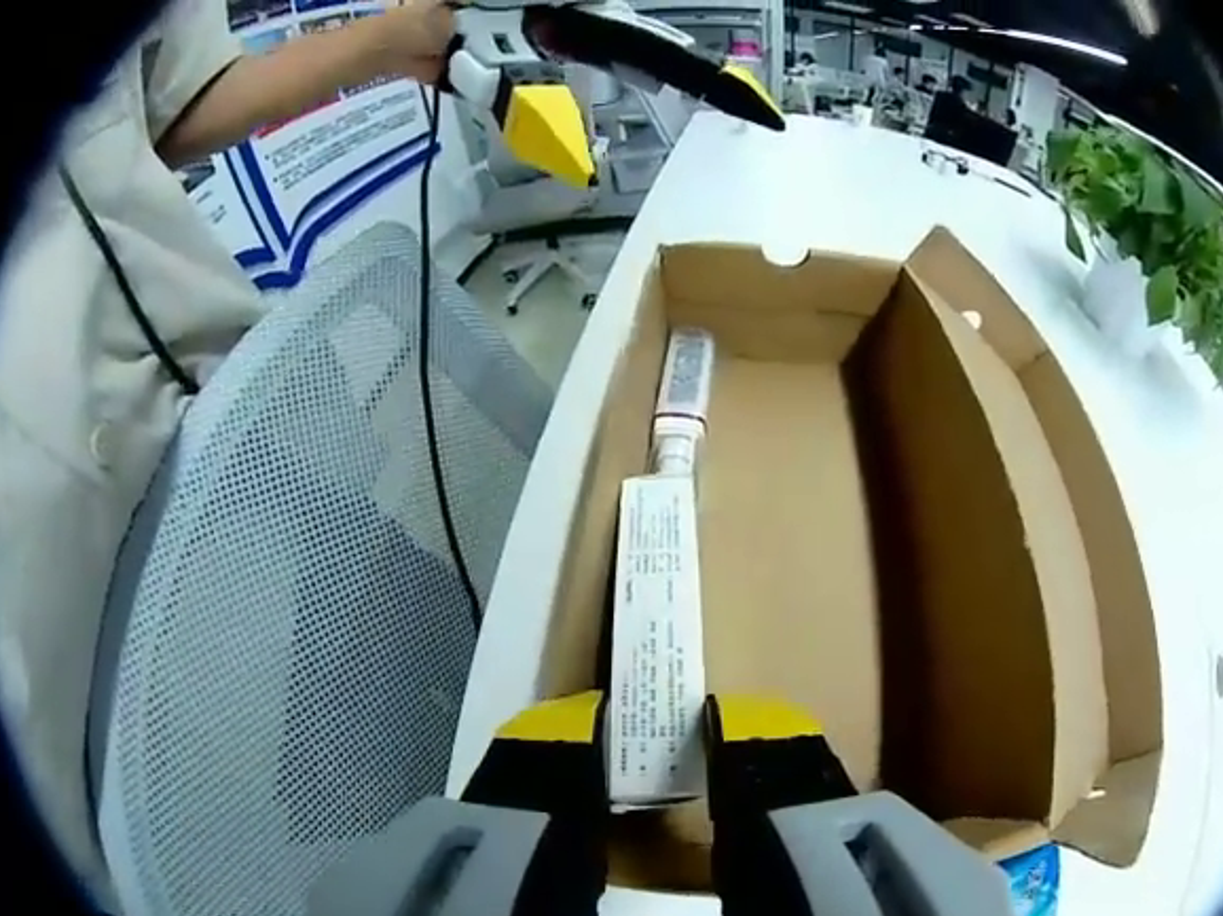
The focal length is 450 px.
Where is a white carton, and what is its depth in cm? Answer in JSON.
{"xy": [659, 686], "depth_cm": 12.3}
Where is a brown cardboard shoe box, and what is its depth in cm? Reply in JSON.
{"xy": [921, 555], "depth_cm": 19.3}
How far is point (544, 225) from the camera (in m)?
1.70
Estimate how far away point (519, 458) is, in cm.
29.4
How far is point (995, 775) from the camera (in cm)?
9.9
